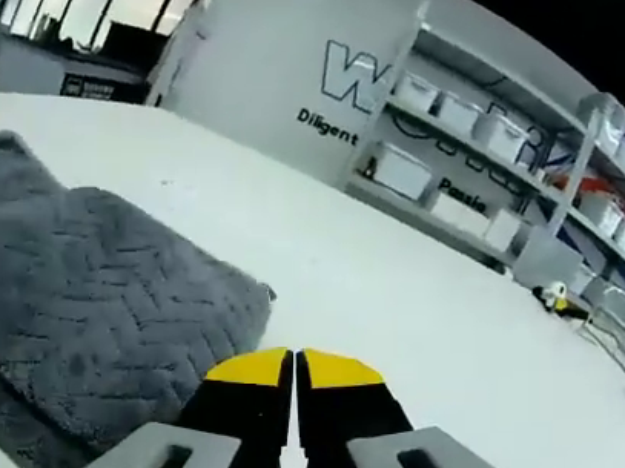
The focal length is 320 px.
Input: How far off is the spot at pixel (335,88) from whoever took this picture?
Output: approximately 242.5 centimeters
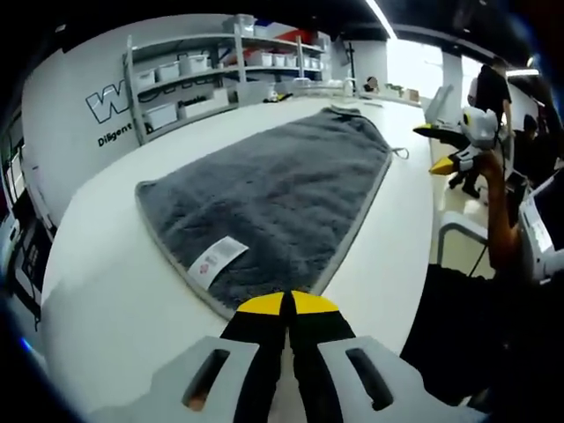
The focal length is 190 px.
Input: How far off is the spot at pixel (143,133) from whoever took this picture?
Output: approximately 146.9 centimeters
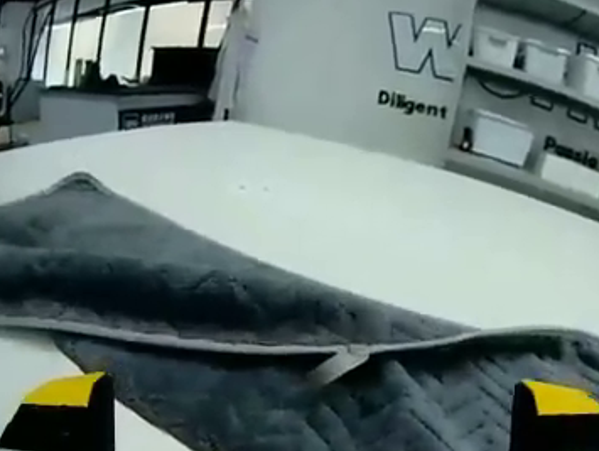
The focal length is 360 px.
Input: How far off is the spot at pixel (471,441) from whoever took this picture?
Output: approximately 14.4 centimeters
